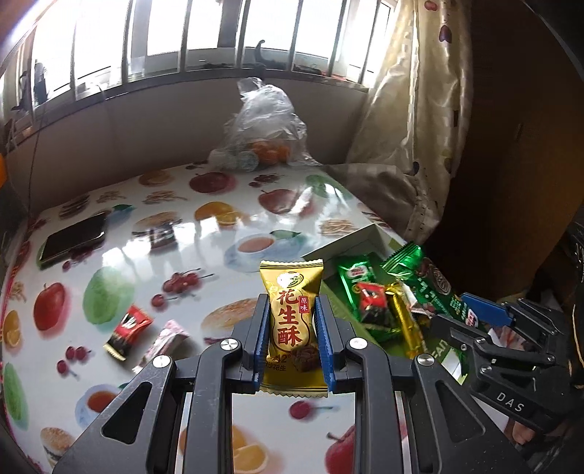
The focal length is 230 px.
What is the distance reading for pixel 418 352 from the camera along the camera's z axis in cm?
19.7

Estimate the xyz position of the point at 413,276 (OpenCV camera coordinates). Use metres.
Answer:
(0.095, 0.024, 0.154)

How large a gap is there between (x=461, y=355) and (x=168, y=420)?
0.178 metres

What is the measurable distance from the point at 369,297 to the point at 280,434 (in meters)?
0.174

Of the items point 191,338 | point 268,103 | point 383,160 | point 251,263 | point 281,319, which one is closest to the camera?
point 281,319

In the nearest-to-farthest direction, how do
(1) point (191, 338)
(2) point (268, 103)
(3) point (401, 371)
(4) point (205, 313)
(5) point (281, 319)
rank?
(3) point (401, 371)
(5) point (281, 319)
(1) point (191, 338)
(4) point (205, 313)
(2) point (268, 103)

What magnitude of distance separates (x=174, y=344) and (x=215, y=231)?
0.182m

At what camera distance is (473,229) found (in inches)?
26.06

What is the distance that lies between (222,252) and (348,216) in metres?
0.225

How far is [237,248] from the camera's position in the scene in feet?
0.996

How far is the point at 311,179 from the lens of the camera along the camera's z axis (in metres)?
0.465

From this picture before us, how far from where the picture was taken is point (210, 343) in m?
0.206

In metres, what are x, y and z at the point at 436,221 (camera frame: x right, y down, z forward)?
(0.456, -0.073, 0.593)

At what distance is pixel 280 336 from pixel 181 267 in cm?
21.5

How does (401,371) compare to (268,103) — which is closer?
(401,371)

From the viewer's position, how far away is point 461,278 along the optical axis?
28.69 inches

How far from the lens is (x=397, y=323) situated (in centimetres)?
23.5

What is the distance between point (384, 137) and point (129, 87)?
0.752 meters

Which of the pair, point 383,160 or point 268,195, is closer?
point 268,195

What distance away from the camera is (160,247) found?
0.284m

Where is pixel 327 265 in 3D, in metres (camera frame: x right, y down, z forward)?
(0.049, 0.028, 0.295)

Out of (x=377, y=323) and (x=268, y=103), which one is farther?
(x=268, y=103)

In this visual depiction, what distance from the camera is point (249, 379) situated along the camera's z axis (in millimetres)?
65
